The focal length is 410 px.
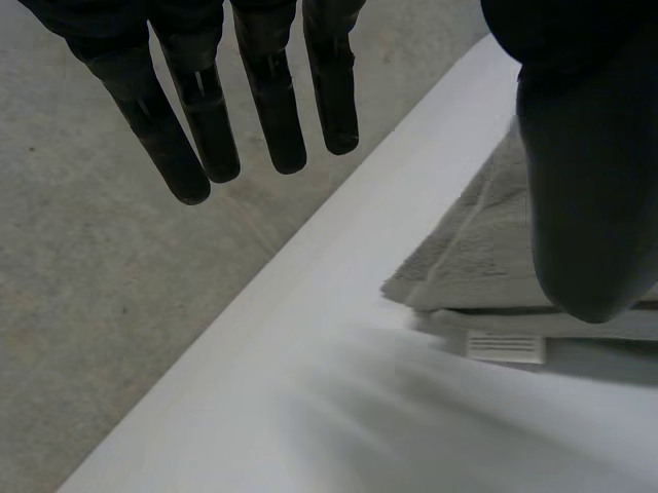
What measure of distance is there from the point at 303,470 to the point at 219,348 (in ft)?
0.894

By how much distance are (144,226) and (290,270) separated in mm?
210

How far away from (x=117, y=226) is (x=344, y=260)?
31.1cm

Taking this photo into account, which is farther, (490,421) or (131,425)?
(131,425)

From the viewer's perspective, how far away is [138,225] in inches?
21.52

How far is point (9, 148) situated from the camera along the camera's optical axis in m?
0.478

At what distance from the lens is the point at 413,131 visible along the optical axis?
65.9 cm

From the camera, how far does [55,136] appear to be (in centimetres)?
50.1

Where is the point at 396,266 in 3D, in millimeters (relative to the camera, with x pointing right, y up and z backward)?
(63, -16, -381)

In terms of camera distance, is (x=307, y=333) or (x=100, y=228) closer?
(x=307, y=333)

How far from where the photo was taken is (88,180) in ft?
1.701

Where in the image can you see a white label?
[504,346]

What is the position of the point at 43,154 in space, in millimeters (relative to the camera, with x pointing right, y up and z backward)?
(-354, 118, -495)

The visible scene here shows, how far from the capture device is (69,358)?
0.507 metres

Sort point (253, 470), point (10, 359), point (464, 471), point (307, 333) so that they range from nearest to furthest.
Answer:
point (464, 471) < point (253, 470) < point (307, 333) < point (10, 359)

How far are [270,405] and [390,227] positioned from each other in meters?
0.223

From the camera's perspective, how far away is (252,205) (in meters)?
0.627

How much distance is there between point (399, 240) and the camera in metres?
0.412
